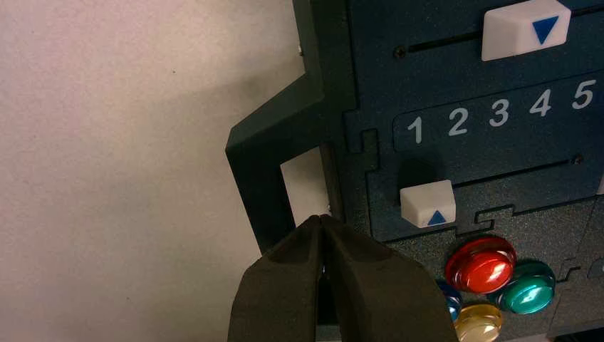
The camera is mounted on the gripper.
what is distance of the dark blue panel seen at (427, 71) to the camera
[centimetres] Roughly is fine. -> 10 cm
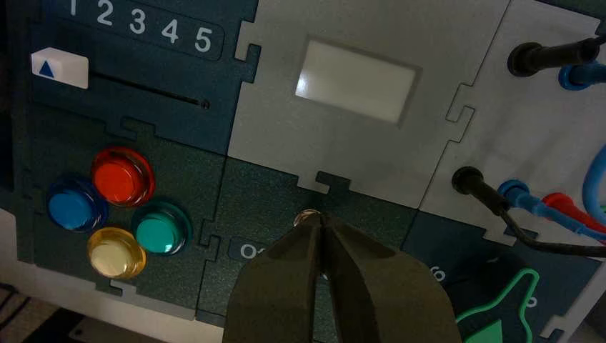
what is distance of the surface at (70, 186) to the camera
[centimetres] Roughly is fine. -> 15 cm
